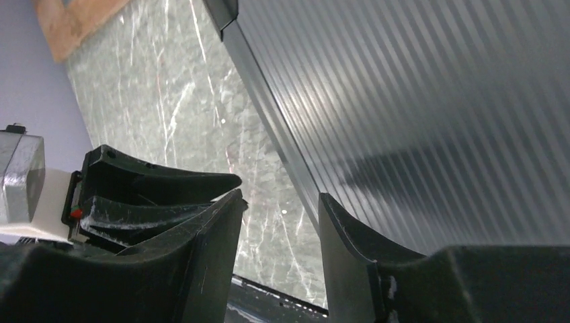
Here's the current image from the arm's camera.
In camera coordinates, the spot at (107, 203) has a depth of 205 mm.
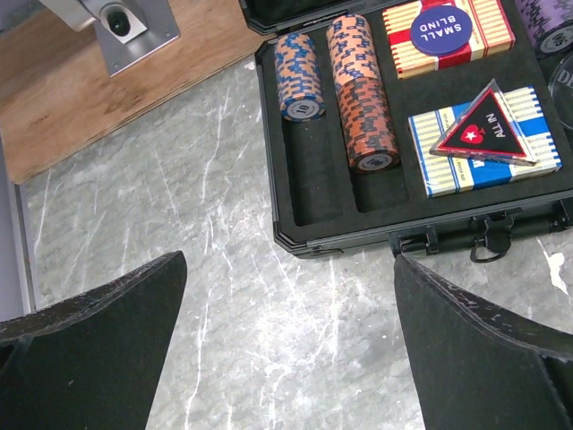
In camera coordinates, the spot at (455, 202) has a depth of 272 mm.
